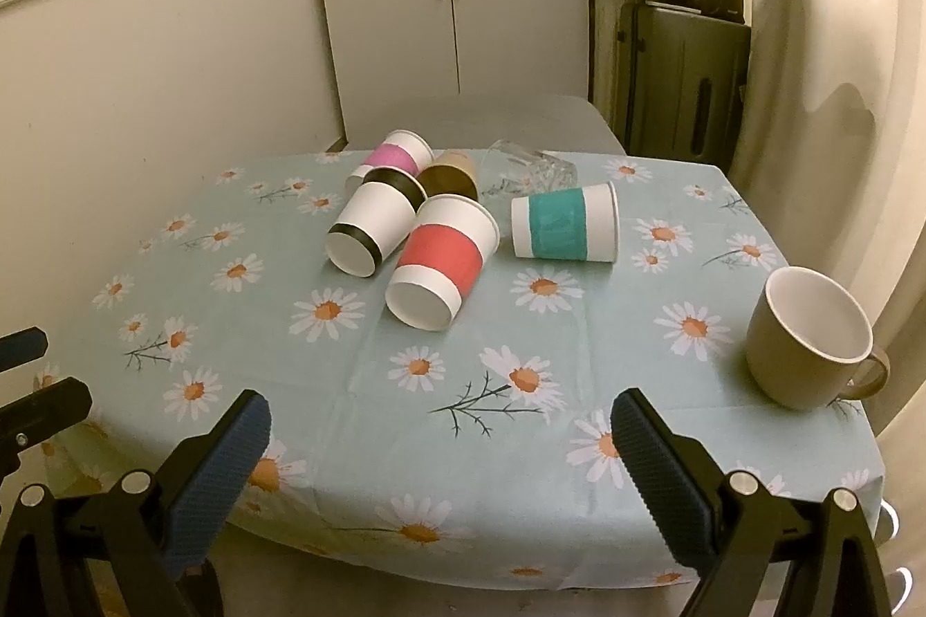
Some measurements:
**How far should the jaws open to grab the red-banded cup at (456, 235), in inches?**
About 2.3 in

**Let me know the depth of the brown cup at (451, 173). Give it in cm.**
About 40.7 cm

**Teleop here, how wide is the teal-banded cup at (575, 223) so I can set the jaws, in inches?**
About 2.3 in

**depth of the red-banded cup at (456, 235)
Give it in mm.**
About 319 mm

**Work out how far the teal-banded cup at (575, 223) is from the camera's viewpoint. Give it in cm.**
About 33.7 cm

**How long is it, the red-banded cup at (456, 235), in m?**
About 0.110 m

